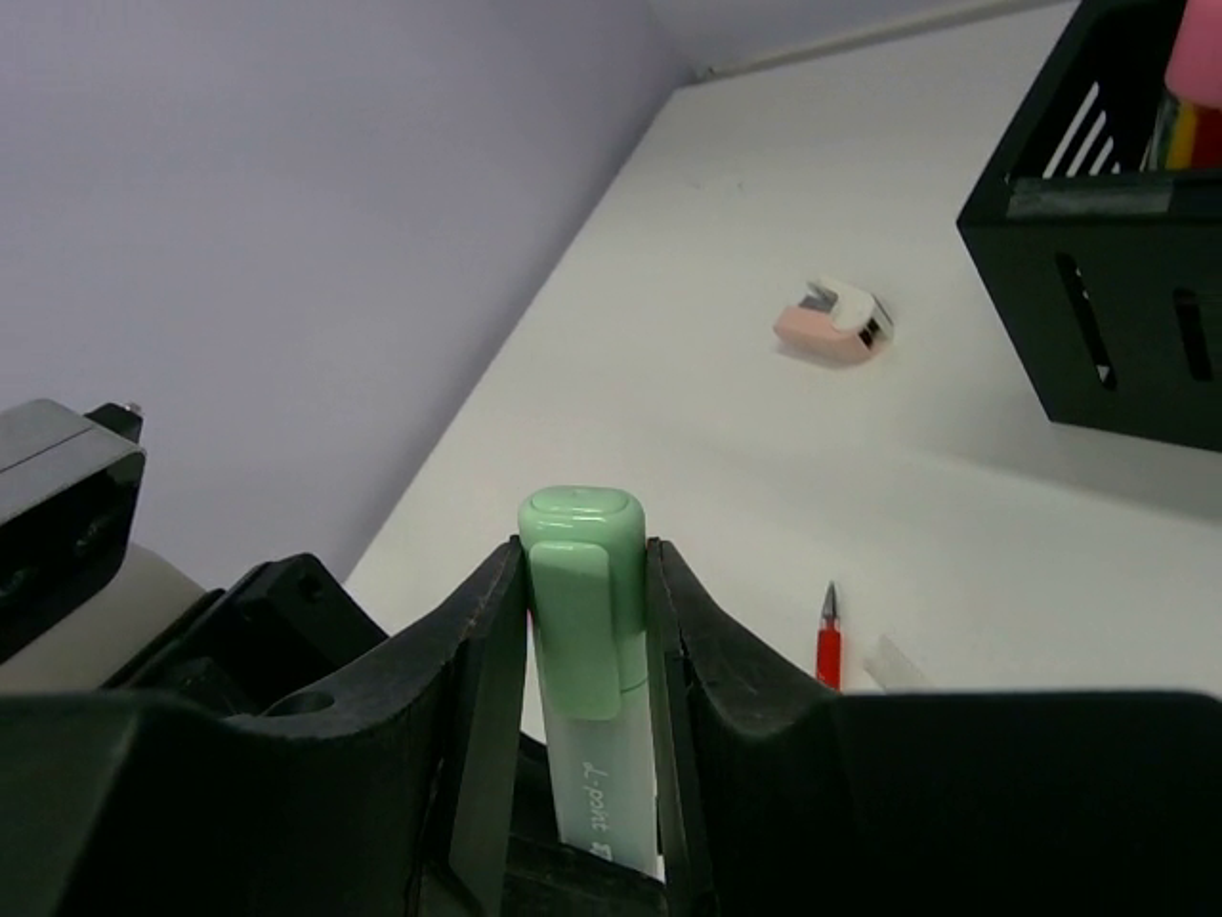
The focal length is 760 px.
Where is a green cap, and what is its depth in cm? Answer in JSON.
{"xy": [583, 533], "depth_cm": 13.5}
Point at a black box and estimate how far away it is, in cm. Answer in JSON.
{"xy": [1096, 253], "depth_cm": 22.7}
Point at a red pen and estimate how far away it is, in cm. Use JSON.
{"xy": [829, 621], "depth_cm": 34.4}
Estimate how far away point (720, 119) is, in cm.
65.6
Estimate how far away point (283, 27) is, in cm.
55.4
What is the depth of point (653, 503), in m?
0.463
